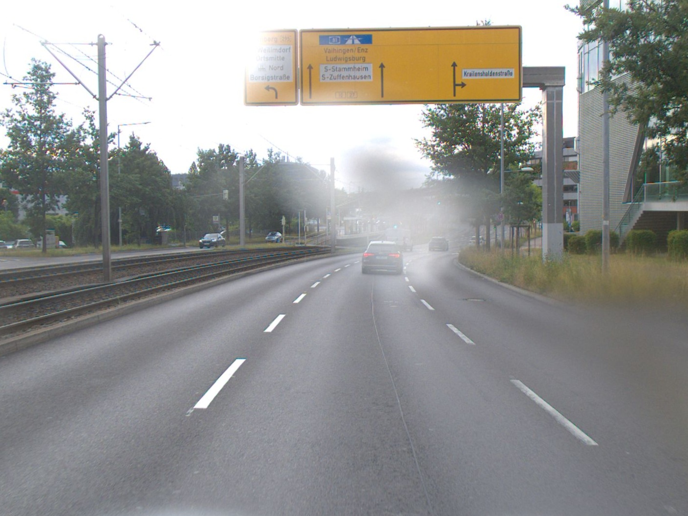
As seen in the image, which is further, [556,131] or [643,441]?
[556,131]

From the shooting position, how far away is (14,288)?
2032cm

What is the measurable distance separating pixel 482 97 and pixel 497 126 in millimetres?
18758

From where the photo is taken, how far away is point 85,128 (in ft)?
193

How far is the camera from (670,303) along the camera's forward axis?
14.1 m

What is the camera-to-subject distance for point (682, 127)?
544 inches

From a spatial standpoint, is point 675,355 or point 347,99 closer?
point 675,355

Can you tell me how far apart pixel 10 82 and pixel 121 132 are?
145ft

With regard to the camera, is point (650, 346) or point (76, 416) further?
point (650, 346)

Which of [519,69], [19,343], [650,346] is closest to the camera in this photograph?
[19,343]

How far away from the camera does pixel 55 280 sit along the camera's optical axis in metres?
24.1

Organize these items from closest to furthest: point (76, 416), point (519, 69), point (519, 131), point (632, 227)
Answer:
point (76, 416) → point (519, 69) → point (632, 227) → point (519, 131)

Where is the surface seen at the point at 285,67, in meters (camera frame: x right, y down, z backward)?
(-2.12, -6.56, -28.57)

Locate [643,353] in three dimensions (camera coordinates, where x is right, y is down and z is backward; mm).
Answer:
(4338, 1319, -11381)

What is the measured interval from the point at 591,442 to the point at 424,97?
23127 millimetres

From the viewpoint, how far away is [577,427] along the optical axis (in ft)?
21.8

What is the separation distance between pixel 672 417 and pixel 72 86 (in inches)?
908

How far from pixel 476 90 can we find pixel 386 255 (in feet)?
27.9

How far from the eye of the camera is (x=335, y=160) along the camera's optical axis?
66.2 meters

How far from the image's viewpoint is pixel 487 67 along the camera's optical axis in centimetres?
2818

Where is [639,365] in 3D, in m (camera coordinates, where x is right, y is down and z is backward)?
(3.85, 1.34, -10.23)

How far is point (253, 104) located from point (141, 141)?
174 ft

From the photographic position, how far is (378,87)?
28458 millimetres
